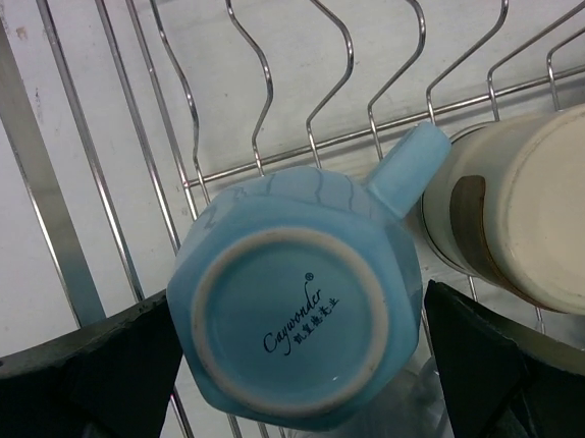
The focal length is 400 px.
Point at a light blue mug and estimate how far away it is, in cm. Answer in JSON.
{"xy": [295, 290], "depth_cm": 9.2}
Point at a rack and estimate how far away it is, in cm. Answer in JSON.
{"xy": [13, 104], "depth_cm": 12.0}
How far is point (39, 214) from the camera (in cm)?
12.1
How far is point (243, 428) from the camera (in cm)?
24.3
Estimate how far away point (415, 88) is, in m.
0.215
